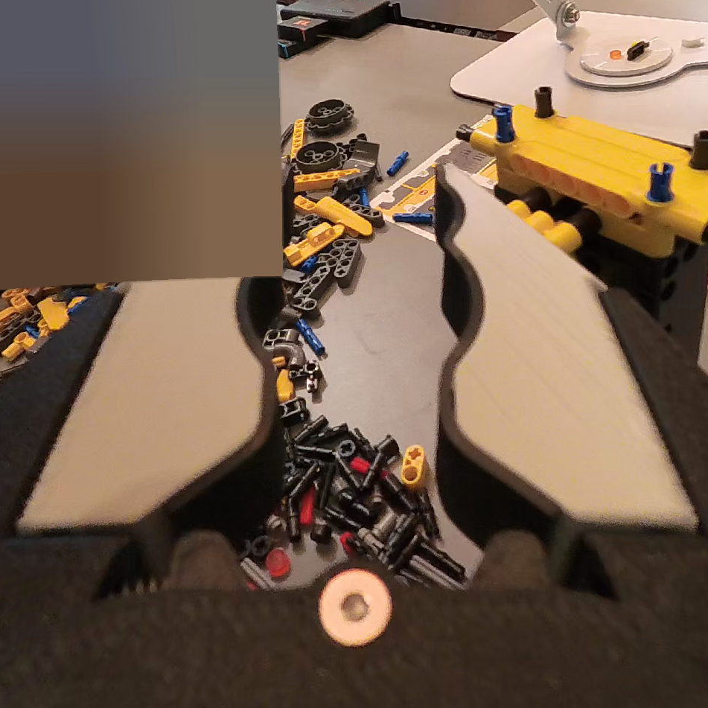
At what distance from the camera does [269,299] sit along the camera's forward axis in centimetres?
11.0

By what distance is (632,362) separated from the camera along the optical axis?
83 millimetres

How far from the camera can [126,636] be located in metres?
0.057

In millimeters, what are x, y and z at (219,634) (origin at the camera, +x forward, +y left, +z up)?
(57, 11, -22)

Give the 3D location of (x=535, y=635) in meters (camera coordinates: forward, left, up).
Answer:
(0.056, -0.015, -0.022)

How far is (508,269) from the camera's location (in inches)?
3.86

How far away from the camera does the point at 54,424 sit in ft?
0.254

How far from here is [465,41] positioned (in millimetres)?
501

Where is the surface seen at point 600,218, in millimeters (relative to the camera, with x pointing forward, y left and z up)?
(146, -62, 36)

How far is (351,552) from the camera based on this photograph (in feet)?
0.737

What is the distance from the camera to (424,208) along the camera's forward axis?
1.149 feet

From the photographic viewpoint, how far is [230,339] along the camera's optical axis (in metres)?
0.087

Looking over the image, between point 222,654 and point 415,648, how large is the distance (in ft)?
0.052
